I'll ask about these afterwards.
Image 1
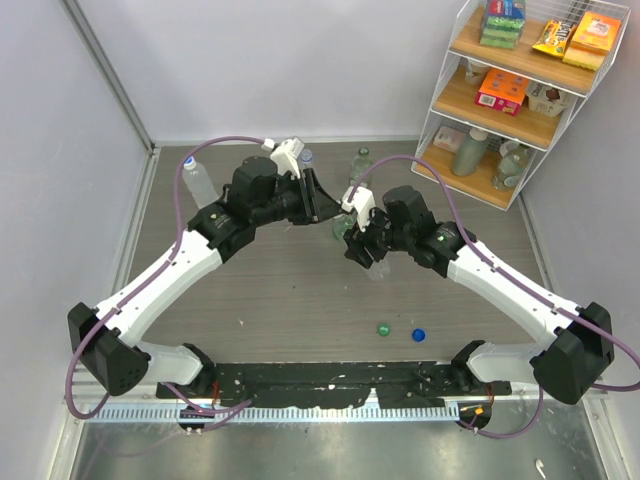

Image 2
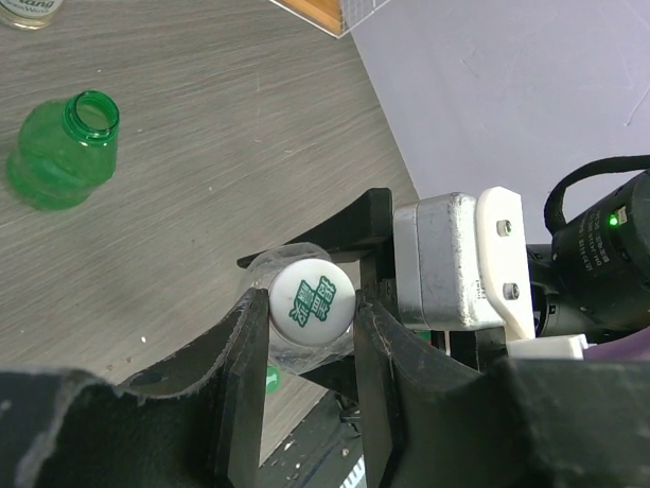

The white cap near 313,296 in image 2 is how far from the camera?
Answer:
0.14 meters
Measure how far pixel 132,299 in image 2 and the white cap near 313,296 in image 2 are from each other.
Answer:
0.31 meters
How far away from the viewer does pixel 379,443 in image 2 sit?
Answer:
0.09 meters
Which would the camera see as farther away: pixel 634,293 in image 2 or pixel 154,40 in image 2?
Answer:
pixel 154,40 in image 2
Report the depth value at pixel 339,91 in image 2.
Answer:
0.64 meters
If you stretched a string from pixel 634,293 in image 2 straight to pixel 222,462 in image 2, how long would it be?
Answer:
0.16 meters
